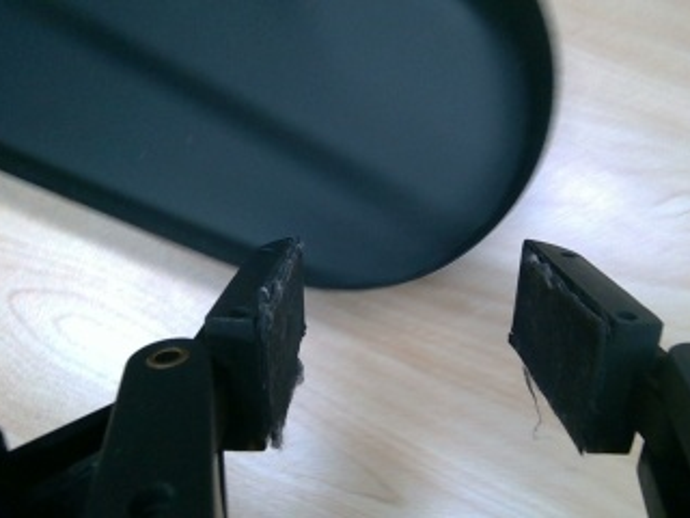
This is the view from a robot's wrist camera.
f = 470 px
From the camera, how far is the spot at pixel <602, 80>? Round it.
Maybe 19 centimetres.
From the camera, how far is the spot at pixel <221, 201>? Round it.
Maybe 19 centimetres.
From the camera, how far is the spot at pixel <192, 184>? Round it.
Maybe 19 centimetres.
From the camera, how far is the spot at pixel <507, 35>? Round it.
Maybe 19 centimetres.
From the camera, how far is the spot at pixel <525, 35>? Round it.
Maybe 19 centimetres.
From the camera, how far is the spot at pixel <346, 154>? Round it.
Maybe 19 centimetres.
